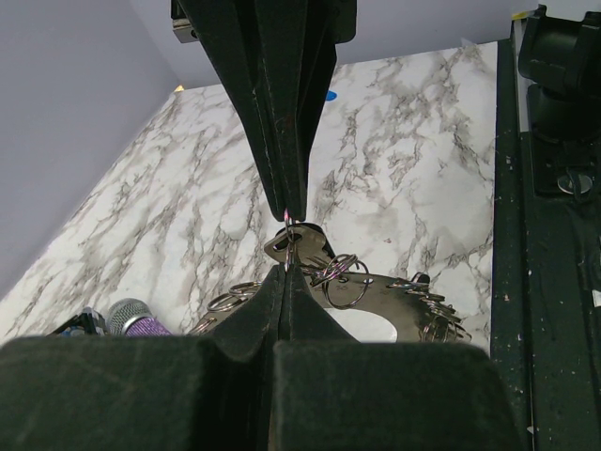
How should I move, left or right, to get my gripper in line with the purple glittery tube at pixel (146, 326)? Answer: left
Is the key at pixel (314, 249) less than 3 cm away from the gripper tips or not? Reply YES or NO. Answer: YES
depth of the purple glittery tube at pixel (146, 326)
(Unit: centimeters) Answer: roughly 40.6 cm
